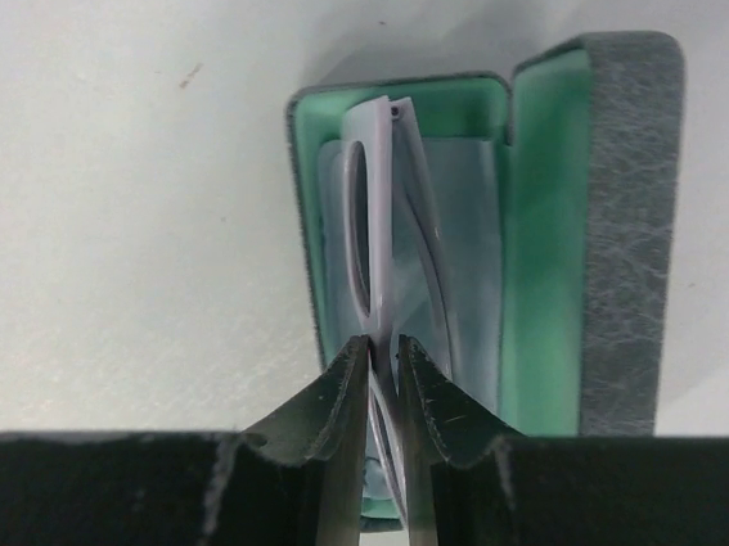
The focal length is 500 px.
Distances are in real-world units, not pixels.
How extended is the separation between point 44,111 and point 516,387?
0.176 meters

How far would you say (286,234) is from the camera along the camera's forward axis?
18.2cm

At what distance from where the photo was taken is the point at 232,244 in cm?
18.3

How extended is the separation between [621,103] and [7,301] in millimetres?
206

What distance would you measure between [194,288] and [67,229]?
0.154 ft

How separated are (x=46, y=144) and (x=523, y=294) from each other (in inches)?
6.34

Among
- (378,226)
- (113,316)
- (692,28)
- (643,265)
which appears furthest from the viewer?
(113,316)

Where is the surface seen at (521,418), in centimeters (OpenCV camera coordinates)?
(4.9, 4.5, 15.6)

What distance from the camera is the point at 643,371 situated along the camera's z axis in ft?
0.324

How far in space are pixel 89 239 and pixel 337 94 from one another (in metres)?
0.101

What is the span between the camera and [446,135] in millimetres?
163

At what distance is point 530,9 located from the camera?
163 mm

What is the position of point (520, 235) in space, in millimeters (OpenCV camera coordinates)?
(46, -11, 147)

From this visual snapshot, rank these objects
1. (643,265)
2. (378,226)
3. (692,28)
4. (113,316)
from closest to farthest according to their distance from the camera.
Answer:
(643,265) < (378,226) < (692,28) < (113,316)

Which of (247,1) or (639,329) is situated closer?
(639,329)

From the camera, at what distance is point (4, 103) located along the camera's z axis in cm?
17.1

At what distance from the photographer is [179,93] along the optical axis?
6.67 inches

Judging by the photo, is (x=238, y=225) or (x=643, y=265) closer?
(x=643, y=265)

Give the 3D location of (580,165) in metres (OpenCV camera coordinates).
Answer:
(0.040, -0.020, 0.093)

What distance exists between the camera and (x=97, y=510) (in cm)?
3.4

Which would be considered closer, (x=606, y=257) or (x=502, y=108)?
(x=606, y=257)

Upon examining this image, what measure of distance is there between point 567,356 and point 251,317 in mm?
119

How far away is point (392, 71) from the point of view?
0.168 m
